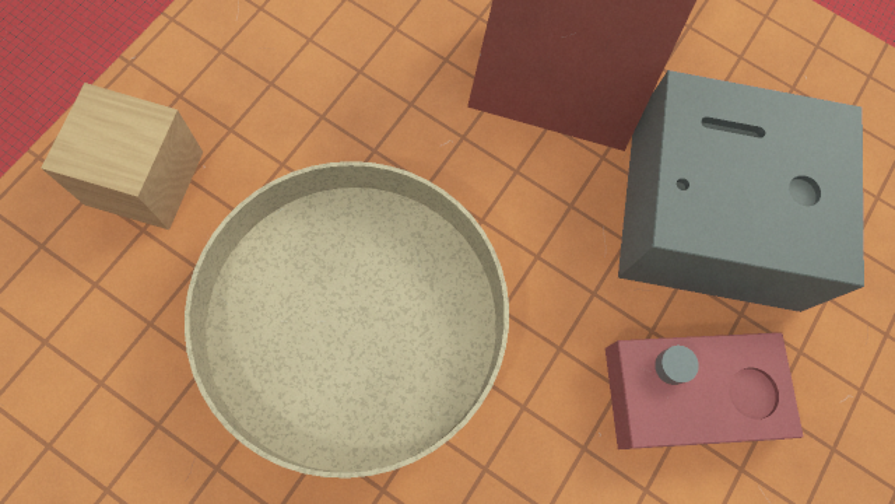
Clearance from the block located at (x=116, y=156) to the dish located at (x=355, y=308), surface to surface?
0.032 m
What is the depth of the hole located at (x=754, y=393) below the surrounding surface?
0.003 m
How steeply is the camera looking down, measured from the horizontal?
72 deg
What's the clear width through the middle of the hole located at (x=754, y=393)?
0.023 m
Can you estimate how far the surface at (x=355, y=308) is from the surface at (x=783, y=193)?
0.205 m
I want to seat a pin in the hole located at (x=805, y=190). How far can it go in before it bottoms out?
0.004 m
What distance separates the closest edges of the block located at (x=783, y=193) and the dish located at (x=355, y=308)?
0.063 m
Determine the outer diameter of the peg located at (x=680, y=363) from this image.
0.017 m
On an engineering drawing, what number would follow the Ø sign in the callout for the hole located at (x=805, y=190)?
0.015 m
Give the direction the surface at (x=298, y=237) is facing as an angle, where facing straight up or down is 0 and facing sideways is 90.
0 deg
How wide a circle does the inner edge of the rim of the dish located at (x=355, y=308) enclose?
0.139 m
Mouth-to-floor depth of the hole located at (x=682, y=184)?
0.005 m
